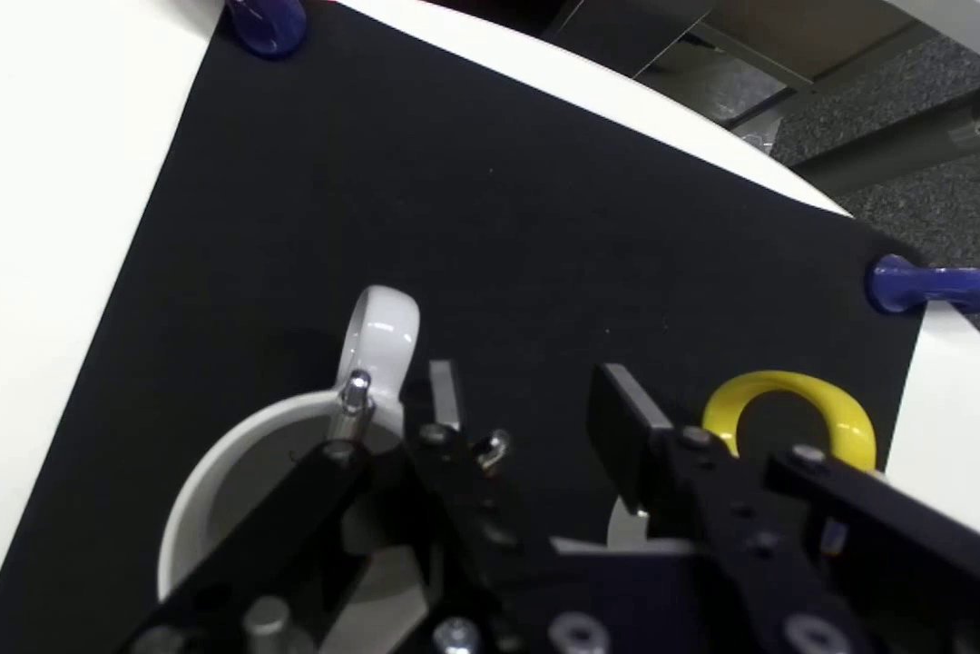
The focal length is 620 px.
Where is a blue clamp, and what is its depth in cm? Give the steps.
Location: (271, 33)
Endpoints: (235, 29), (305, 29)
Apparent span = 305 - 235 = 70 px
Real span ≈ 2.9 cm
Depth = focal length × real span / apparent span = 620 × 2.9 / 70 = 25.7 cm
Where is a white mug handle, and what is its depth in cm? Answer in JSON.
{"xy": [384, 319], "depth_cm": 18.8}
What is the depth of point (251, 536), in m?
0.097
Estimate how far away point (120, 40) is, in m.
0.261
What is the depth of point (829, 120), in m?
1.191
